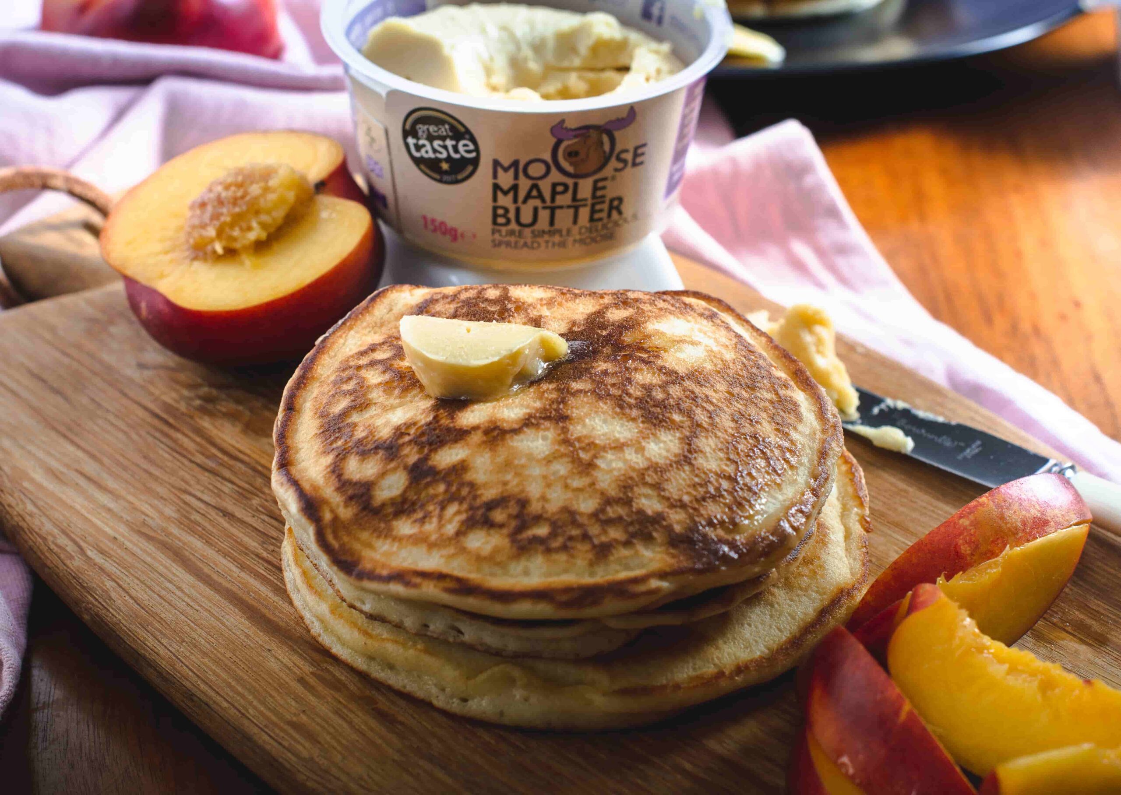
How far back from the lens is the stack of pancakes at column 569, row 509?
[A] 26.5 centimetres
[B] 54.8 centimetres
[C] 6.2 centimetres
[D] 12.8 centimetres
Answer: A
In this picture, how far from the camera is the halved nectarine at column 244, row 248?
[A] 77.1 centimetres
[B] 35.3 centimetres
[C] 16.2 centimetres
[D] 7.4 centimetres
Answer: B
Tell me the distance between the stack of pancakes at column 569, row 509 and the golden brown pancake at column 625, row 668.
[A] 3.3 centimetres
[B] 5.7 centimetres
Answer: A
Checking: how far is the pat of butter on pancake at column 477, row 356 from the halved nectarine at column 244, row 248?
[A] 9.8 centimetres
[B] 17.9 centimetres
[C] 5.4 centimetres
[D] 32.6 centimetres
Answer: A
